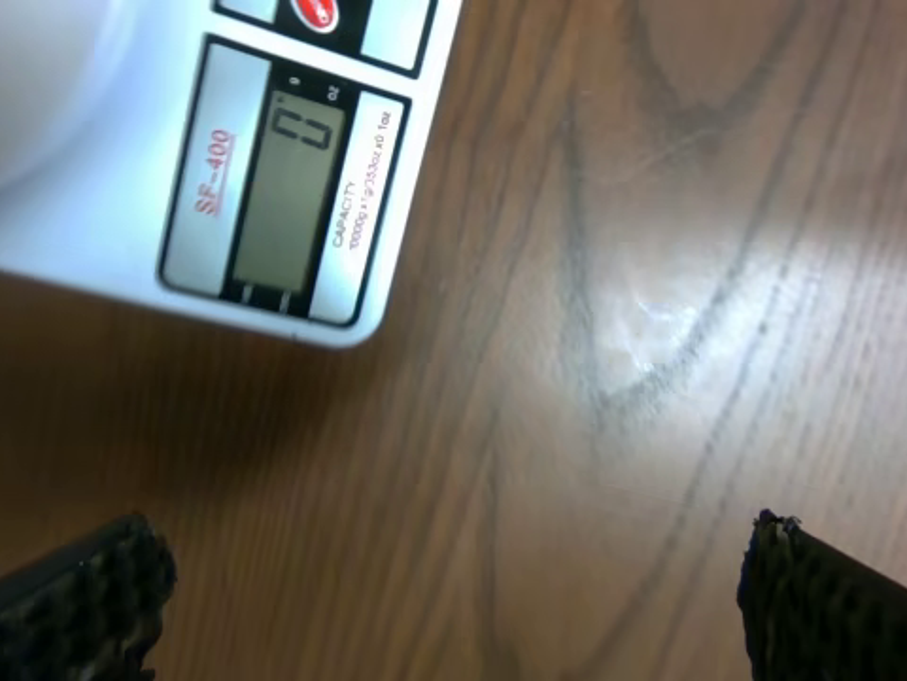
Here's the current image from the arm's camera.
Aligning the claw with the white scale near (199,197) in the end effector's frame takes 7.0 cm left and 3.5 cm up.
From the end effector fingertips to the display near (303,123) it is 12.6 cm.
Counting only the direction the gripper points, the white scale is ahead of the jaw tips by 9.5 cm.
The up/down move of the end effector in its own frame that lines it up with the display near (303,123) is 5.2 cm up.
